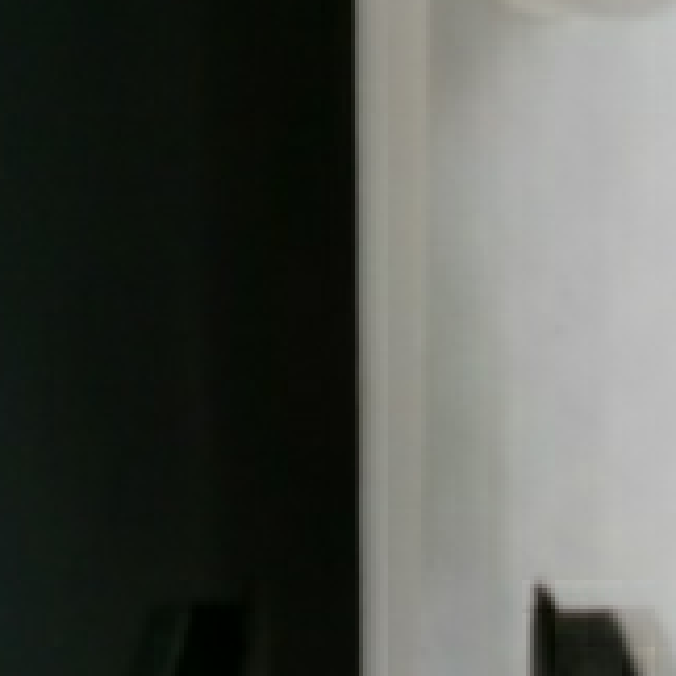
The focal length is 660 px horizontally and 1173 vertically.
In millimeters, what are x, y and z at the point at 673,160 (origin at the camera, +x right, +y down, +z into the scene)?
(51, -15, 98)

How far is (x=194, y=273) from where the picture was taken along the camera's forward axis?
0.331 ft

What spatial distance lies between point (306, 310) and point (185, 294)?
18mm

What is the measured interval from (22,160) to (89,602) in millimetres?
41

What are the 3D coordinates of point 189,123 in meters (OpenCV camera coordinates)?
(-0.022, -0.018, 0.097)

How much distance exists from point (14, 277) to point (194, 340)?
2.7 cm

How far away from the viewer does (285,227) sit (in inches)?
3.92

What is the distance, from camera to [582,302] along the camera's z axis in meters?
0.104

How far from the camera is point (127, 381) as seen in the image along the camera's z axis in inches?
4.08

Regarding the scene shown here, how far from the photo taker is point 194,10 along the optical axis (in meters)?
0.095

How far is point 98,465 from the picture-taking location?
0.347 feet

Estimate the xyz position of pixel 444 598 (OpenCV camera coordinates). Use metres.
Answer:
(0.018, 0.025, 0.114)

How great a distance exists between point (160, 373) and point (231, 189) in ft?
0.065

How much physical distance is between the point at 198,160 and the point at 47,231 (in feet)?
0.077

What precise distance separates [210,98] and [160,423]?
0.030 metres

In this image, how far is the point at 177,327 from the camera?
0.335 ft

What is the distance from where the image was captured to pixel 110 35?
0.315ft

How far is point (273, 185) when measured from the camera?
0.324ft
